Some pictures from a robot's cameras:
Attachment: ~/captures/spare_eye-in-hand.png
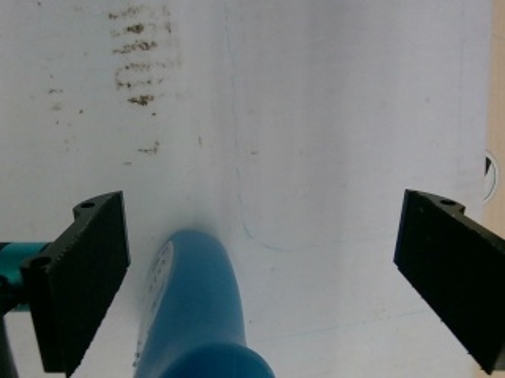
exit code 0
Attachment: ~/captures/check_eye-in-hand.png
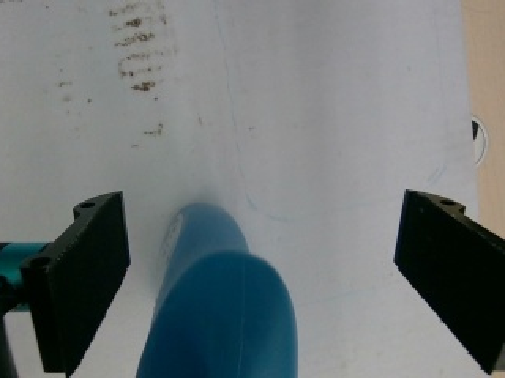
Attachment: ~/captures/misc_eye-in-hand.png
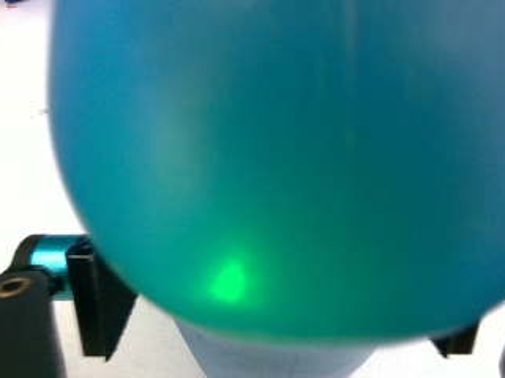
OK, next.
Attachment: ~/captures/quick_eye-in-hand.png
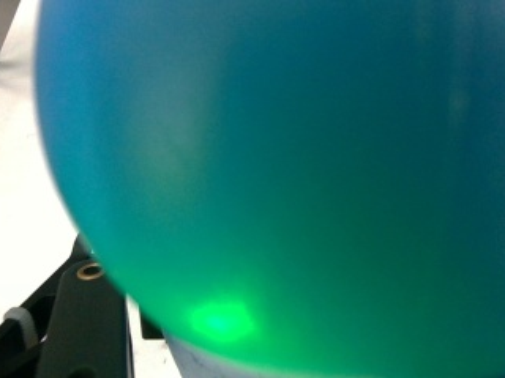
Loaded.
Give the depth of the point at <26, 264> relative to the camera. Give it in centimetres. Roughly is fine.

24 cm

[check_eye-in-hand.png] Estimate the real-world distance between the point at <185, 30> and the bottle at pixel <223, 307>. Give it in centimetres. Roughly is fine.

21 cm

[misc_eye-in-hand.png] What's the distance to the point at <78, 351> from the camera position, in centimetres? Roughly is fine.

16 cm

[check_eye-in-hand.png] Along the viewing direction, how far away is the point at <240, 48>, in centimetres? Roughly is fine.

26 cm

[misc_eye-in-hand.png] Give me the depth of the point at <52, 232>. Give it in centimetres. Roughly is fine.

20 cm

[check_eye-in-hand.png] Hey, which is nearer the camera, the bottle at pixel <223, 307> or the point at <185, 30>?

the bottle at pixel <223, 307>

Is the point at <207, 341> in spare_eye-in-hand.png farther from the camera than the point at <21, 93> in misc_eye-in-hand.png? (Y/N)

N

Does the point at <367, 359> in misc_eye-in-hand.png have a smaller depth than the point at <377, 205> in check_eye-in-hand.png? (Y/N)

Y

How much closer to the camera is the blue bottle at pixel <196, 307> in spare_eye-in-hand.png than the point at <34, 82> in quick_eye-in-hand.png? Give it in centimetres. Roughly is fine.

21 cm

